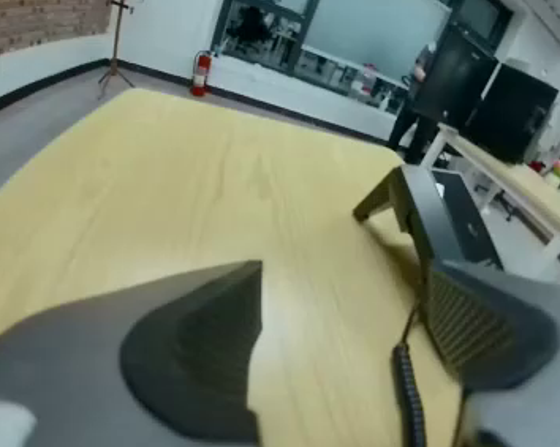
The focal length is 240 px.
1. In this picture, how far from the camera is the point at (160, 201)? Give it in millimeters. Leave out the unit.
223
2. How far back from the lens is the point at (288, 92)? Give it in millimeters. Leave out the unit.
2158
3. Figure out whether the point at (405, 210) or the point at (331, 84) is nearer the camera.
point at (405, 210)
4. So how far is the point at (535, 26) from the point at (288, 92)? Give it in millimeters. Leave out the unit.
3370
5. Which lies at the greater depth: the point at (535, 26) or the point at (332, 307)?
point at (535, 26)
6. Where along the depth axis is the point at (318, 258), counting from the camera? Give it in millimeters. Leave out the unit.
233
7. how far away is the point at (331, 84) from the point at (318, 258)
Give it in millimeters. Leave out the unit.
2669
